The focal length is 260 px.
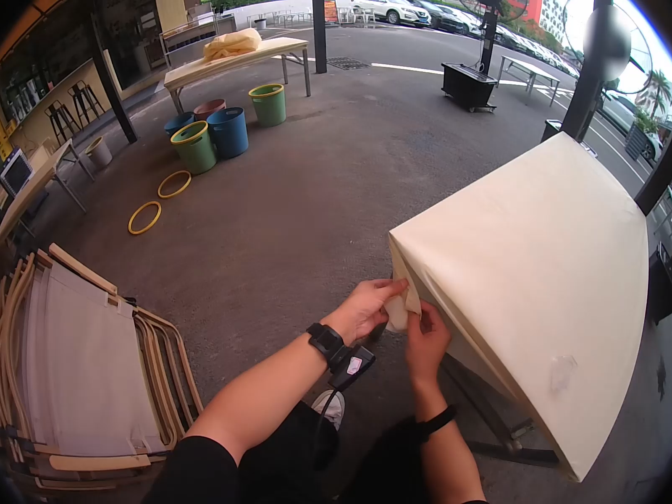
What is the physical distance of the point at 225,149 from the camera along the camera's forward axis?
1.44 meters

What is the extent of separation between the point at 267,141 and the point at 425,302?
5.394 feet

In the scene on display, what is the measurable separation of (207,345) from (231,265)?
14.08 inches

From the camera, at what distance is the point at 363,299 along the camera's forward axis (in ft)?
1.22

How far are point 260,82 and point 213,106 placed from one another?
1.39 m

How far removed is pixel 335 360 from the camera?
0.33 meters

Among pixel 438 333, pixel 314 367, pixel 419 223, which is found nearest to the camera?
pixel 314 367

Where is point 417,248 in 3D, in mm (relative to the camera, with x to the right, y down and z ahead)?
(123, -5, 381)

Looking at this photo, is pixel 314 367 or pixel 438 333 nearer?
pixel 314 367

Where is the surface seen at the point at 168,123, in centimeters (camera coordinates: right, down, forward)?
(-122.2, -95.5, 142.8)

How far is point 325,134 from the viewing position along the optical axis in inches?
64.89

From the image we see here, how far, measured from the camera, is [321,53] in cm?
243.5

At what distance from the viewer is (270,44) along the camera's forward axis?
1.62 metres

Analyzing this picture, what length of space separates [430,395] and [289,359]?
218 mm

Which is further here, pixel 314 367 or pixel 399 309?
pixel 399 309

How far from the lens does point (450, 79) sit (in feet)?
6.39

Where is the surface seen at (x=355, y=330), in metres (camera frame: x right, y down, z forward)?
(0.028, 0.113, 0.360)

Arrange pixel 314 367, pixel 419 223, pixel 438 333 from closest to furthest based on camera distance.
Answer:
pixel 314 367 < pixel 438 333 < pixel 419 223

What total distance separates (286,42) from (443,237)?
229.8 centimetres

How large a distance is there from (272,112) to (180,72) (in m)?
0.95

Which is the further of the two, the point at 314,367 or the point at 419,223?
the point at 419,223

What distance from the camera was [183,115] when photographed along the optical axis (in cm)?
148.6

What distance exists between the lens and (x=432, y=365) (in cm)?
34.3
